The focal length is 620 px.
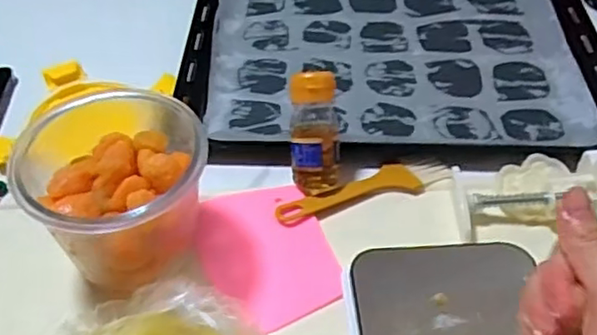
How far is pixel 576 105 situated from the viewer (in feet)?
1.877

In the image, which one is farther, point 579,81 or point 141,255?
point 579,81

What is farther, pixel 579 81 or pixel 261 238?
pixel 579 81

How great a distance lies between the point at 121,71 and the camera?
0.739 m

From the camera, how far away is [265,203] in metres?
0.495

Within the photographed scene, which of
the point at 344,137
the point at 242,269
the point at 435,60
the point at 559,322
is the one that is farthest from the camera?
the point at 435,60

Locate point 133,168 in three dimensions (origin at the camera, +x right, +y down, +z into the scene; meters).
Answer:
(-0.109, 0.001, 0.403)

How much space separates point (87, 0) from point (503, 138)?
49.3 centimetres

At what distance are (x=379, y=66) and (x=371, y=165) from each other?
0.139m

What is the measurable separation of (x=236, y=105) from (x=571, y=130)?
11.55 inches

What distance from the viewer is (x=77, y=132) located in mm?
481

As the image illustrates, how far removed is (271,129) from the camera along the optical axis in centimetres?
56.4

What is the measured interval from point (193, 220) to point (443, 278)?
0.174 meters

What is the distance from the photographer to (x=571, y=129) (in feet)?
1.821

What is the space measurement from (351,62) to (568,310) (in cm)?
38.1

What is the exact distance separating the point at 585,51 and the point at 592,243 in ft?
1.215

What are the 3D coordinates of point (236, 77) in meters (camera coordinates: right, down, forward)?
(-0.061, -0.087, 0.610)

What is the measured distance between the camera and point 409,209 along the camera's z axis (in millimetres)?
498

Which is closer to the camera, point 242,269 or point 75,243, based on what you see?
point 75,243

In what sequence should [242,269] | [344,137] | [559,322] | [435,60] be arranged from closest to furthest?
1. [559,322]
2. [242,269]
3. [344,137]
4. [435,60]

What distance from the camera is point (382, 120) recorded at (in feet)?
1.875

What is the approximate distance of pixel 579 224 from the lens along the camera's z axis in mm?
301

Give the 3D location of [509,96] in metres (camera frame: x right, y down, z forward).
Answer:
(0.191, -0.063, 0.592)
